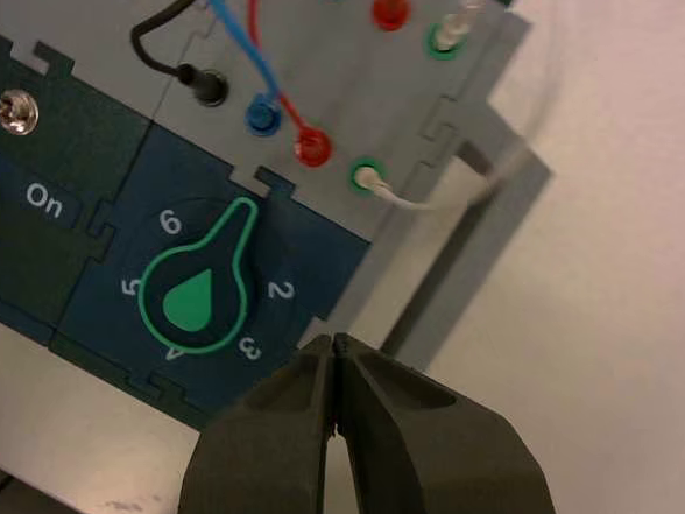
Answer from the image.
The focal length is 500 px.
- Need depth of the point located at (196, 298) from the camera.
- Around 18.0 cm.
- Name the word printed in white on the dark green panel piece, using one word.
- On
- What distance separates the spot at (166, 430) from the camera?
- Around 30.1 cm.
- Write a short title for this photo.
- Gripper above a puzzle-edged control panel
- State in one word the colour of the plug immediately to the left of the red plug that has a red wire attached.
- Blue
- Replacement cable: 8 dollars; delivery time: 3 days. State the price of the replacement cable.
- 8 dollars
